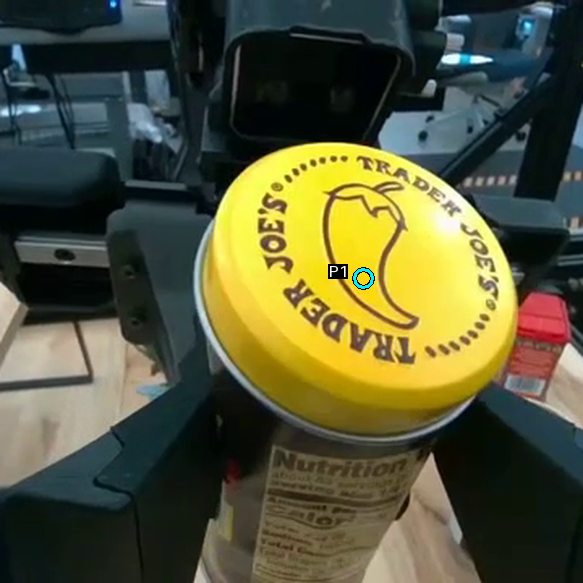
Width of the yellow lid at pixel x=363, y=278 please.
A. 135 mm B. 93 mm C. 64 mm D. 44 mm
D.
